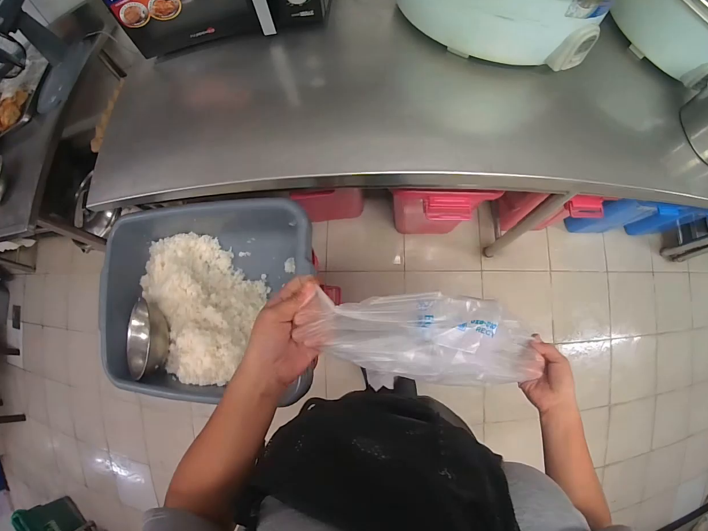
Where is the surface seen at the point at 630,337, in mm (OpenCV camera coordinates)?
(1206, 318, 1185)

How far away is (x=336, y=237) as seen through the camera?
1.407m

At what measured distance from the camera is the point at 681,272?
3.958 ft

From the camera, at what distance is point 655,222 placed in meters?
1.148

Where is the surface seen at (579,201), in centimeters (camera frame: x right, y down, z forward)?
(60.5, -18.1, 80.9)

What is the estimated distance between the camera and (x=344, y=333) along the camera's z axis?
14.82 inches

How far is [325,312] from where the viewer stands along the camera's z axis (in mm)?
367

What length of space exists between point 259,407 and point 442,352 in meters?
0.210

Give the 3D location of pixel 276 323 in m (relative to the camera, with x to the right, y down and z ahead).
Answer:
(-0.080, 0.058, 0.351)

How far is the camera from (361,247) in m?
1.378

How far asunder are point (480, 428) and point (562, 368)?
37.82 inches

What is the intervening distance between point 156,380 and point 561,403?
0.753 meters

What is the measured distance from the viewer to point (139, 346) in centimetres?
67.0

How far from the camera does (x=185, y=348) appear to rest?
62.9cm

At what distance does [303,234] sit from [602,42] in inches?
31.10

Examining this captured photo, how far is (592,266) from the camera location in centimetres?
126.8
